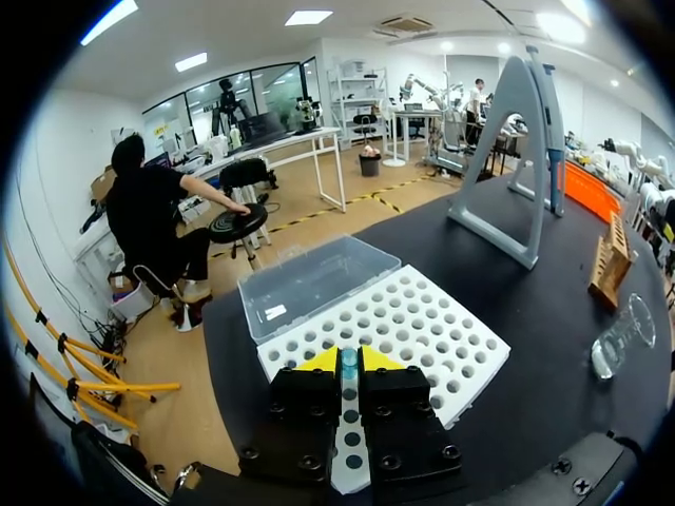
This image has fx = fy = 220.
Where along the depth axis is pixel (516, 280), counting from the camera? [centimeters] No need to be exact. 23 centimeters
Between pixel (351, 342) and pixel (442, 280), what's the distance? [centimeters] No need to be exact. 16 centimeters
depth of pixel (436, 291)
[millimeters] 151 millimeters
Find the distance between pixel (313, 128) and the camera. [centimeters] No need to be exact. 162 centimeters
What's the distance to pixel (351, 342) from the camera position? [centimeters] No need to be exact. 13 centimeters
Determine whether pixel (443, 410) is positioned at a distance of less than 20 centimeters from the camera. yes
